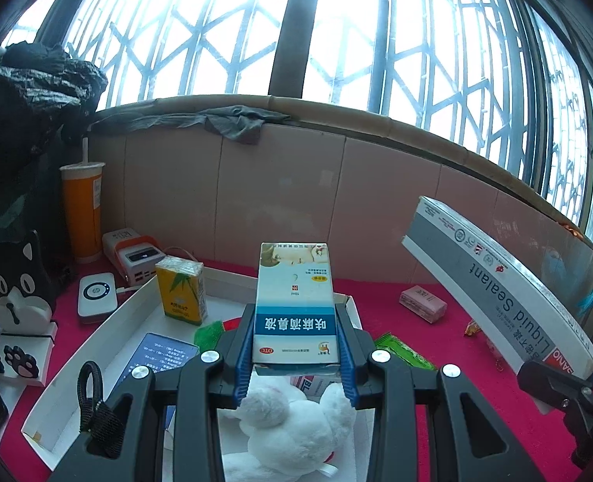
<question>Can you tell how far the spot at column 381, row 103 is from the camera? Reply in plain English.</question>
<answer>It's 51.0 centimetres away.</answer>
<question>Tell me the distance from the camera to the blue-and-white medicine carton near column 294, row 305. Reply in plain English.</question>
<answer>10.2 centimetres from the camera.</answer>
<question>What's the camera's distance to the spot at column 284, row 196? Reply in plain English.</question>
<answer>Approximately 37.7 centimetres.</answer>
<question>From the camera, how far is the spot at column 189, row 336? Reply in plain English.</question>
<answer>Somewhere near 22.7 centimetres.</answer>
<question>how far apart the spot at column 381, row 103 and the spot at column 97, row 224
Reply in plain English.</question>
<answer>Around 67.0 centimetres, point to point.</answer>
